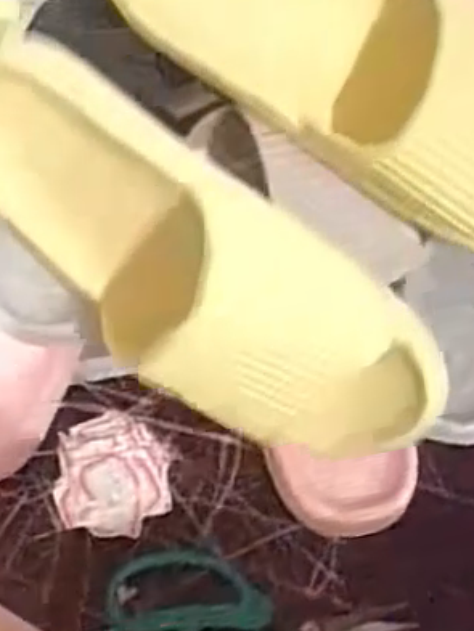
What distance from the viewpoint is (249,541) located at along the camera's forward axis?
20.50 inches

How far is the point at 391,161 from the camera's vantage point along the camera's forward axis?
1.400 feet

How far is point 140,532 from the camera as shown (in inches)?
20.25

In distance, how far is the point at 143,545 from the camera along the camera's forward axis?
0.514 m

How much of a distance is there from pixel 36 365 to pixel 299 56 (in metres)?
0.217

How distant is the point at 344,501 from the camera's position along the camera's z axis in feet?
1.706

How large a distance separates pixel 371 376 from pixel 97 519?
0.556ft

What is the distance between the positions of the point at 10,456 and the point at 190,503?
0.101m

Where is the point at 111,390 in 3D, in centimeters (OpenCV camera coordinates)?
(-7.1, 4.3, 55.2)

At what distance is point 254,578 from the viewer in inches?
20.27

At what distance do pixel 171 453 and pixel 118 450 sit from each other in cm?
2.9

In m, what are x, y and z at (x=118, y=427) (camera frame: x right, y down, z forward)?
(-0.066, 0.062, 0.539)

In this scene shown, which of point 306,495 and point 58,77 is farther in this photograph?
point 306,495

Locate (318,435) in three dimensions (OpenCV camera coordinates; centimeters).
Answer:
(3.9, 5.7, 46.2)

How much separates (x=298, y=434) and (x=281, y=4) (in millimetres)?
201

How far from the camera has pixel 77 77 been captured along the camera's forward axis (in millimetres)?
434

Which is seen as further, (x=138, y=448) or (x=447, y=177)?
(x=138, y=448)

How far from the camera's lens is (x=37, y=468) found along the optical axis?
1.729 ft

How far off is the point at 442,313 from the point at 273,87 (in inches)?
6.47

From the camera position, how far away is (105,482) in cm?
51.8

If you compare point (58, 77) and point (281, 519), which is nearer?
point (58, 77)
